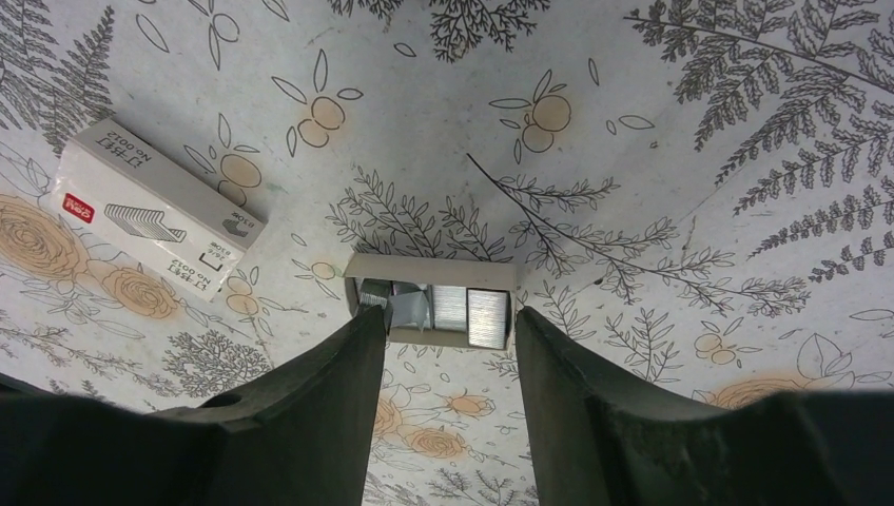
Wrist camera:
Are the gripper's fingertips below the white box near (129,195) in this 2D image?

yes

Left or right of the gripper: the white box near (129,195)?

left

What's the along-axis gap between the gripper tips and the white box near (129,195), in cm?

1.6

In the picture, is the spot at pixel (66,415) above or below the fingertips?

below

